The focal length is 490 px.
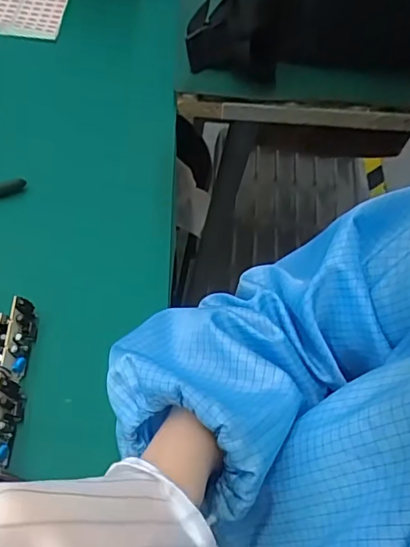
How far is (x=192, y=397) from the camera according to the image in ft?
0.77

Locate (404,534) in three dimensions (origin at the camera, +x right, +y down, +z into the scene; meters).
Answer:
(0.077, 0.104, 0.194)

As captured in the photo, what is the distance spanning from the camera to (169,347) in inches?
12.90

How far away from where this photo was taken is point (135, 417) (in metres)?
0.26

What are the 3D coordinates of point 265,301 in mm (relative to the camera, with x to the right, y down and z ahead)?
(39, 24, 360)

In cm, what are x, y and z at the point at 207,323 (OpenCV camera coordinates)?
(0.0, 3.4, 30.8)

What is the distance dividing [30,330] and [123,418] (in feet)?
0.38

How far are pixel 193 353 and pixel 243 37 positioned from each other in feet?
1.06

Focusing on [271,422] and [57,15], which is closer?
[271,422]

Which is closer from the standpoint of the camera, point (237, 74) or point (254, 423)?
point (254, 423)

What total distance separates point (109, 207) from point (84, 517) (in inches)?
25.35

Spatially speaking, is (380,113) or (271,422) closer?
(271,422)

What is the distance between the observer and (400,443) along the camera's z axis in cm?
21.3

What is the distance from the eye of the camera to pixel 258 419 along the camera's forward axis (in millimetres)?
240

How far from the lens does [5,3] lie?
55.1 cm

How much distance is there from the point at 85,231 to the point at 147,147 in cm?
16.9

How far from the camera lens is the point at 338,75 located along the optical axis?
0.55m

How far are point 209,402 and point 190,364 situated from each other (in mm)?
73

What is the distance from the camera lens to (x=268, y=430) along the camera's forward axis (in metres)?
0.24

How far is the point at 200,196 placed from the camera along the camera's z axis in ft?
2.77

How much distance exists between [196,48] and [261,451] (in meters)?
0.41
